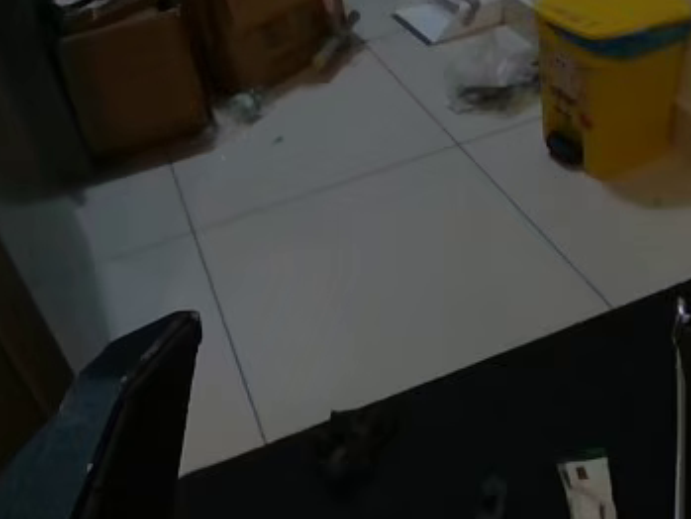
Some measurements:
the yellow bin depth value: 123.6 centimeters
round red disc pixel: not in this picture
